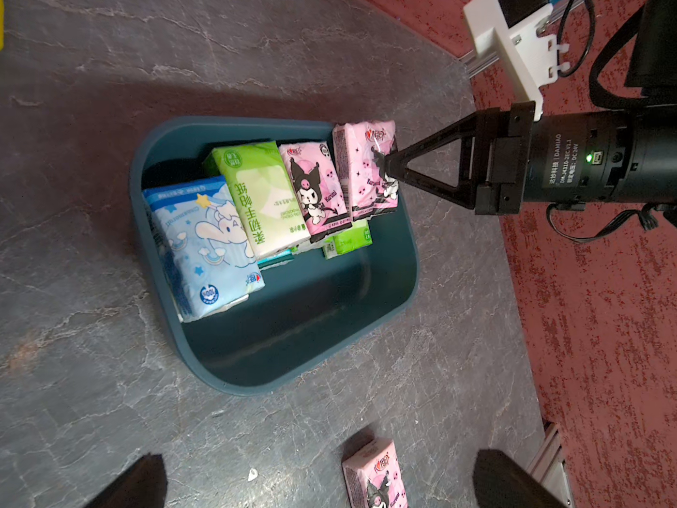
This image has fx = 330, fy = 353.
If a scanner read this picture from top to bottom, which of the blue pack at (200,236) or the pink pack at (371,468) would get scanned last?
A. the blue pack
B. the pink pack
B
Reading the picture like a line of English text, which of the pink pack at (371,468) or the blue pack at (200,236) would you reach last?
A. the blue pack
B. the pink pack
B
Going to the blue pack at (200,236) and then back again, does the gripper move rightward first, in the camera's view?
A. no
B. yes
A
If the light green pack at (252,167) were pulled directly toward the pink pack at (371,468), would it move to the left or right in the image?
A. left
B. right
B
